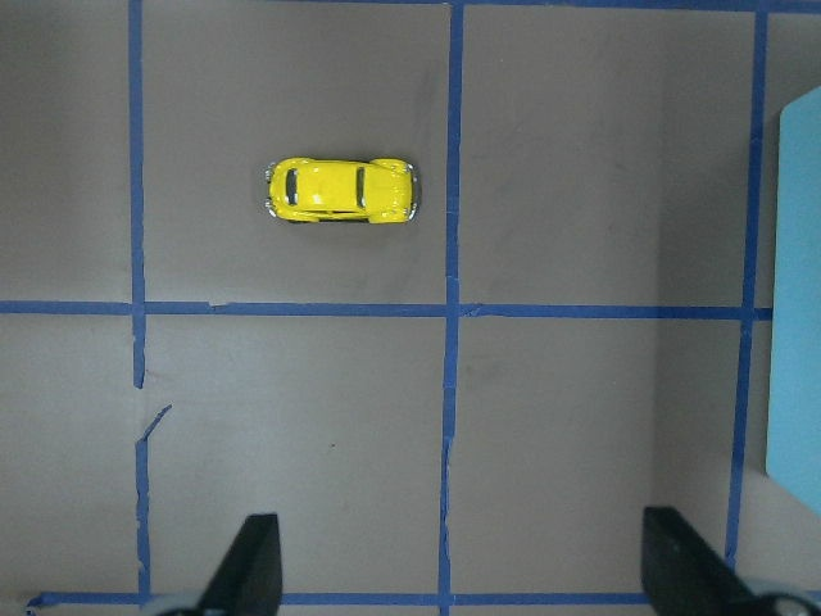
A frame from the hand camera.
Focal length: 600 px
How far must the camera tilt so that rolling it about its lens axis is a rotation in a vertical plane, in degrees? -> 85
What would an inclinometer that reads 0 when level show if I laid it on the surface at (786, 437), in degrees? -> 85
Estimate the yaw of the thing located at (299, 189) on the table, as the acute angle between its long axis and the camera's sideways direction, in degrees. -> 0
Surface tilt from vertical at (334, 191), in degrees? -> 85
